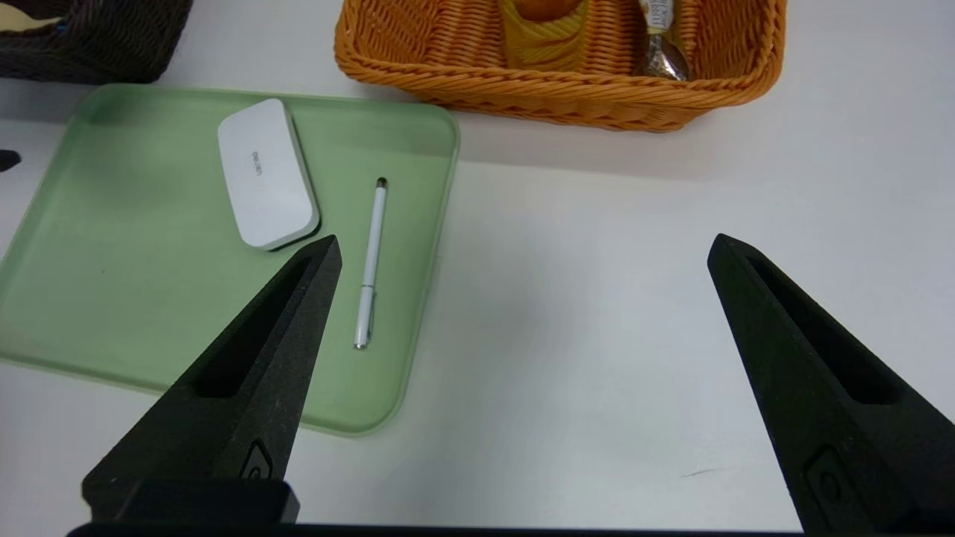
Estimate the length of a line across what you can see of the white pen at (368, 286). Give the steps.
Actual span ≈ 13.7 cm
Opposite edges: (361, 348), (383, 177)
Span in pixels = sqrt((383 - 361)^2 + (348 - 177)^2) = 172 px
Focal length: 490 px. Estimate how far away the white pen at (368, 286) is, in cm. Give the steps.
Distance = focal length * actual span / span in pixels = 490 * 13.7 / 172 = 39.0 cm
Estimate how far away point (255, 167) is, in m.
0.382
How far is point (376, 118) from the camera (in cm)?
41.7
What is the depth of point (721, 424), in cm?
30.8
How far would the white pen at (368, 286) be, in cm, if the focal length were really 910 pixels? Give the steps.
Distance = focal length * actual span / span in pixels = 910 * 13.7 / 172 = 72.5 cm
